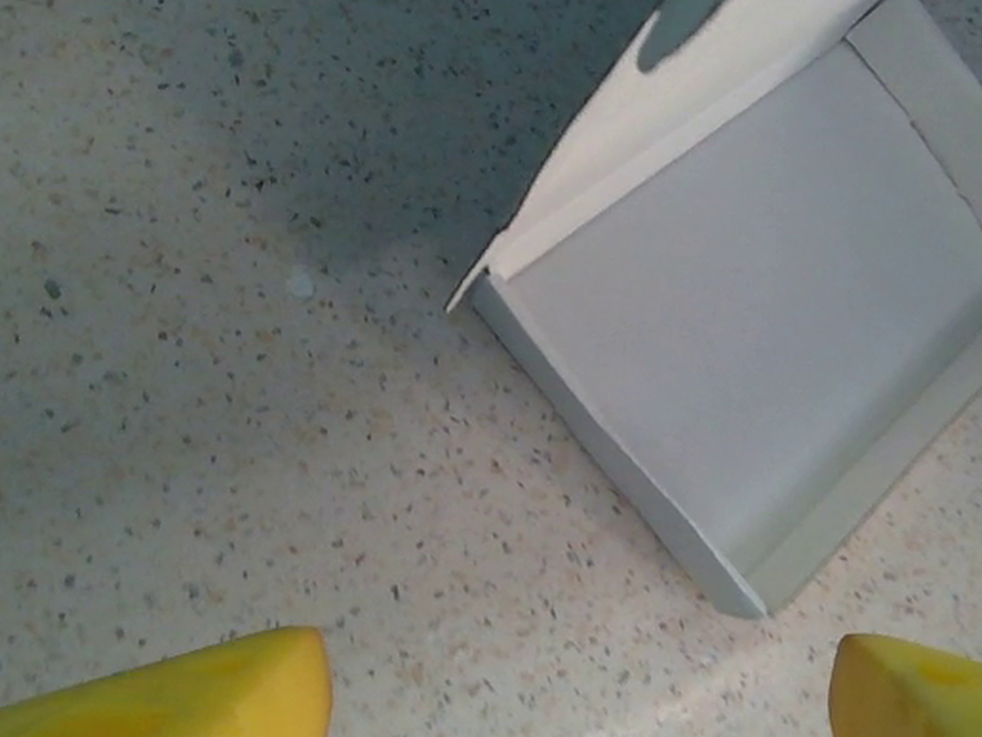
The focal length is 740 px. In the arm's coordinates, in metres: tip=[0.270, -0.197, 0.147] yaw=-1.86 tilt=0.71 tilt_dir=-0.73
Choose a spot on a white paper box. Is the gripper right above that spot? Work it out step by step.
White paper box: at (756, 282)
Spot straight below the gripper: (423, 585)
Gap right in the picture ~ 0.115 m
Gap up in the picture ~ 0.104 m
Picture right, in the arm's axes = (cos(yaw), sin(yaw)) = (cos(-1.86), sin(-1.86)) = (-0.285, -0.958)
Picture up, in the arm's axes = (-sin(yaw), cos(yaw)) = (0.958, -0.285)
Move = gap right * picture right + gap up * picture up = 0.115 * (-0.285, -0.958) + 0.104 * (0.958, -0.285) = (0.067, -0.140) m
Target = tip + move = (0.270, -0.197) + (0.067, -0.140) = (0.337, -0.337) m
Length of the move = sqrt(0.067**2 + (-0.140)**2) = 0.155 m
Lined up (within 0.02 m)? 0.155 >= 0.02, so no
